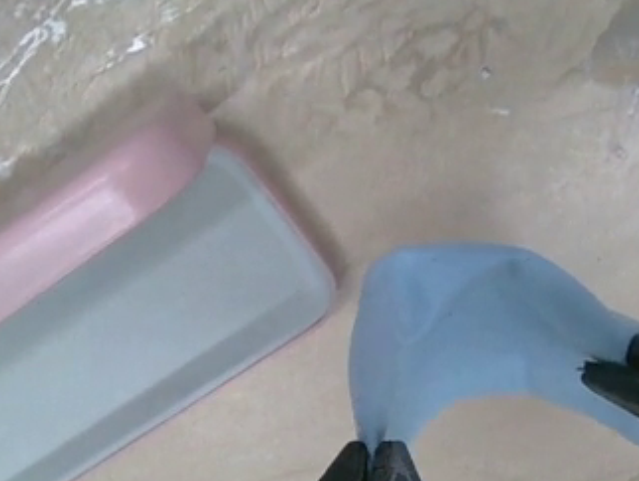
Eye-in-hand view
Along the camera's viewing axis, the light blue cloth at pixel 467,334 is 17.6 cm out.
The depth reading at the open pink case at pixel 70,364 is 26.1 cm.
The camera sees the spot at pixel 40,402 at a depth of 26.5 cm.
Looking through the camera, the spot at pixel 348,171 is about 24.7 cm away.
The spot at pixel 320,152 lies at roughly 24.5 cm from the camera.
